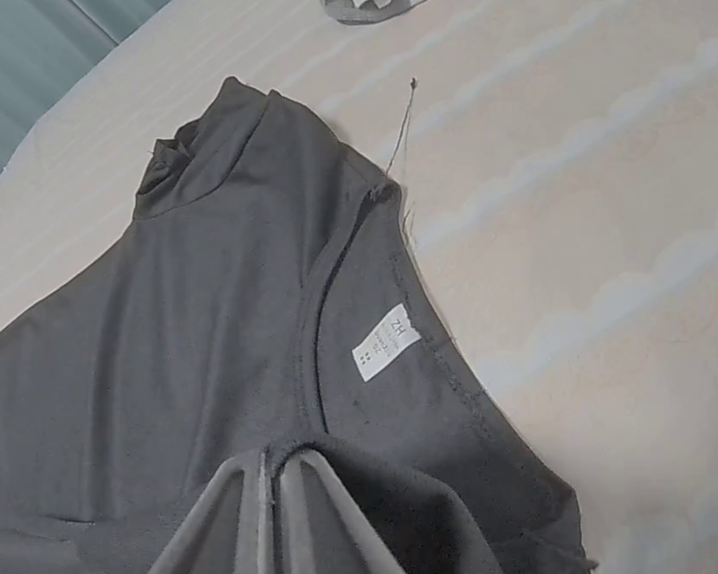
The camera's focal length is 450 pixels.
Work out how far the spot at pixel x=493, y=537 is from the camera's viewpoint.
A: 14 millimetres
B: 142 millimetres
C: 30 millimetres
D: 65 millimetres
B: 142 millimetres

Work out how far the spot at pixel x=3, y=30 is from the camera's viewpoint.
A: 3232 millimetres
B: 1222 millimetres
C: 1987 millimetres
B: 1222 millimetres

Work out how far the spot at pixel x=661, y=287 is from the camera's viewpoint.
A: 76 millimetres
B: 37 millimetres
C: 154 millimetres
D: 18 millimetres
C: 154 millimetres

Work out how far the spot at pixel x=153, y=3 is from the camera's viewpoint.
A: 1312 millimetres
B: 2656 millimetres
A: 1312 millimetres

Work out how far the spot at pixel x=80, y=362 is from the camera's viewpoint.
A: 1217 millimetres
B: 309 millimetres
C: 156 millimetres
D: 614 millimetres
B: 309 millimetres

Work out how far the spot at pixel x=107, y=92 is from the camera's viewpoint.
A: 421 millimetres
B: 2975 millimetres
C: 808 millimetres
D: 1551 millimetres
C: 808 millimetres

